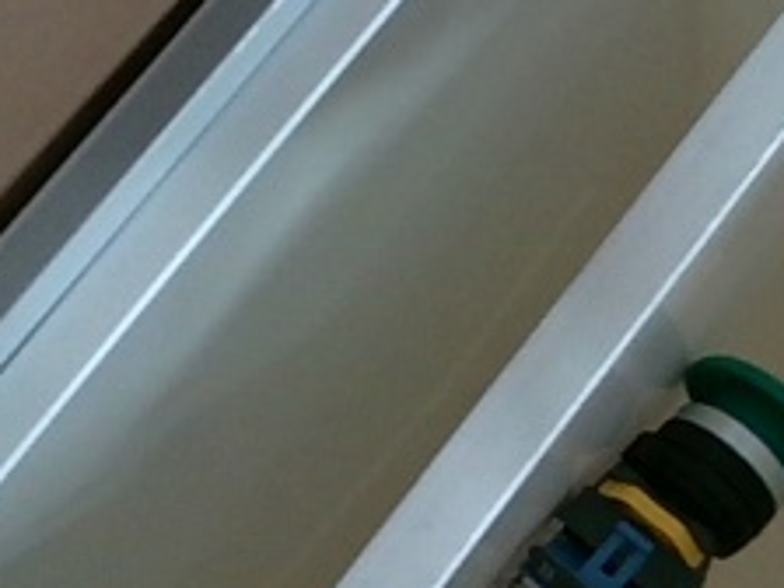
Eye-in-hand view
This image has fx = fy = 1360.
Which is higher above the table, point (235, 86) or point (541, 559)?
point (541, 559)
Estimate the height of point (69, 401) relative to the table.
about 1.3 in
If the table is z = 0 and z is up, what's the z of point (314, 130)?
about 1.2 in
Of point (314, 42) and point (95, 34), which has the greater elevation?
point (314, 42)
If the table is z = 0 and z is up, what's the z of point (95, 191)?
about 0.6 in
